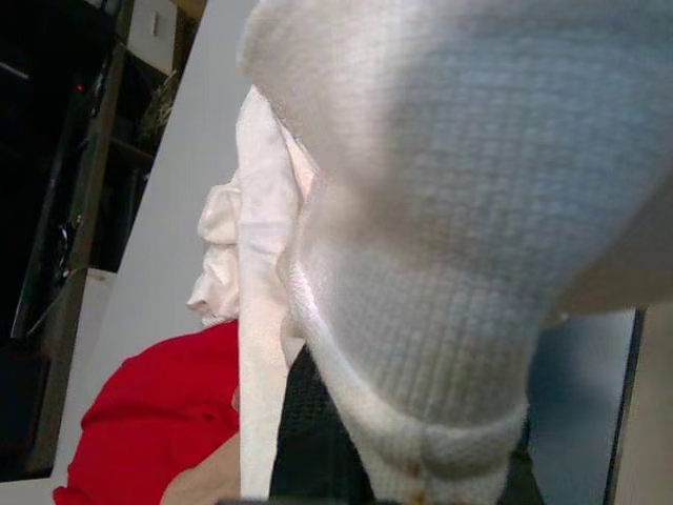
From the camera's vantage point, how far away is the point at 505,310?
57 mm

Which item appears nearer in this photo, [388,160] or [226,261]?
[388,160]

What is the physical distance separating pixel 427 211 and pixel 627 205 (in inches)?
1.11

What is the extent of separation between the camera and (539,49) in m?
0.057

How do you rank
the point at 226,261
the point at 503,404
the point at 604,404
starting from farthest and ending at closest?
the point at 226,261, the point at 604,404, the point at 503,404

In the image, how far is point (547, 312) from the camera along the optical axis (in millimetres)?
61

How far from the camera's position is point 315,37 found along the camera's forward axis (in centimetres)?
6.2

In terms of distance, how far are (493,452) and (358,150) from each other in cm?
4.5

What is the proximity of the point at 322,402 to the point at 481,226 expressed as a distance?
1.39 inches

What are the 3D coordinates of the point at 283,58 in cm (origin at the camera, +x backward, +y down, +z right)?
(-6.6, -3.0, -0.9)

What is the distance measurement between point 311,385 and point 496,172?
4.4 cm

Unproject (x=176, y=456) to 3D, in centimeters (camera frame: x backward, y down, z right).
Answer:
(-41.1, 19.5, -15.7)

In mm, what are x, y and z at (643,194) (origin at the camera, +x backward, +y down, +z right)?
(-60, -9, 43)

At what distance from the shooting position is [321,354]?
6.0 centimetres

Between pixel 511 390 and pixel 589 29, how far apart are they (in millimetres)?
50

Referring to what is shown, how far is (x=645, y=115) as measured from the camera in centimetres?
5.8

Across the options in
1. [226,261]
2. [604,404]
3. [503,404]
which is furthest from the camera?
[226,261]

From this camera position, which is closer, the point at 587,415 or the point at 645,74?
the point at 645,74

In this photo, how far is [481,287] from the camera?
5.7 centimetres

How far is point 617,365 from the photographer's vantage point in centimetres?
21.4

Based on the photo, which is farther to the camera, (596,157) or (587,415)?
(587,415)

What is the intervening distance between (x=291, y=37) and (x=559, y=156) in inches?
1.65

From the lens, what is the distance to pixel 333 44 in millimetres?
61
